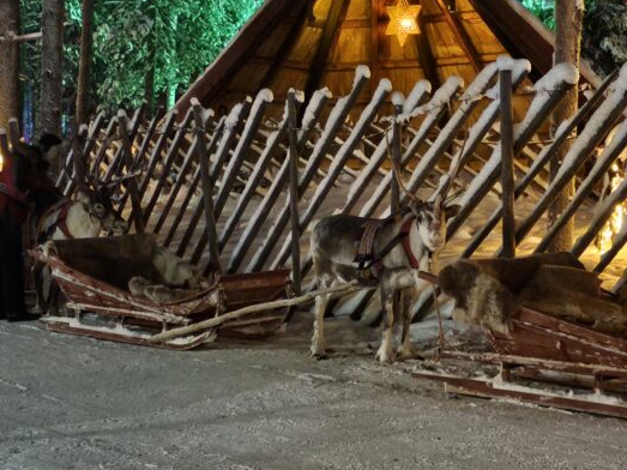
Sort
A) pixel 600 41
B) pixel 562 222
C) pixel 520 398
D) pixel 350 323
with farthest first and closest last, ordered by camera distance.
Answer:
pixel 600 41
pixel 350 323
pixel 562 222
pixel 520 398

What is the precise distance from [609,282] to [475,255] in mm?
1444

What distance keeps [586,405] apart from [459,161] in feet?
10.4

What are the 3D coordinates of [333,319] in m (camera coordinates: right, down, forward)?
(0.21, 0.86, 9.54)

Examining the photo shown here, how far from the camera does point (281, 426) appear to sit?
18.2 feet

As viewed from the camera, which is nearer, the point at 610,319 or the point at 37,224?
the point at 610,319

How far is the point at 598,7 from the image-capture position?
683 inches

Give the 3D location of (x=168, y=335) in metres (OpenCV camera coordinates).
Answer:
(-1.25, 0.88, 8.28)

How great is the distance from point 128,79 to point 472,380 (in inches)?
823

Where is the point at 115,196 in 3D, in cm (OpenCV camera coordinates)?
(-294, -57, 1443)

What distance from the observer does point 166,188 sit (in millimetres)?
13523

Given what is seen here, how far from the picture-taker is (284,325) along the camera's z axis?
9.56 m

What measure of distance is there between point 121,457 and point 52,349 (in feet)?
12.8

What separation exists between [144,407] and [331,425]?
4.39 ft

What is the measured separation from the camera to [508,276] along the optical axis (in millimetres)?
6288

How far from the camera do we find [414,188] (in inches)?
348

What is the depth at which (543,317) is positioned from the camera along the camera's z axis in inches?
222

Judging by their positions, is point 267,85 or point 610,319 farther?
point 267,85

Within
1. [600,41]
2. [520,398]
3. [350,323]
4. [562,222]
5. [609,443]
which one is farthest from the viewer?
[600,41]

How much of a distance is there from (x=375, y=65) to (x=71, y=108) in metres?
23.0

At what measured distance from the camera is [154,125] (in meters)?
12.6

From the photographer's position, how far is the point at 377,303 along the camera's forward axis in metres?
9.27
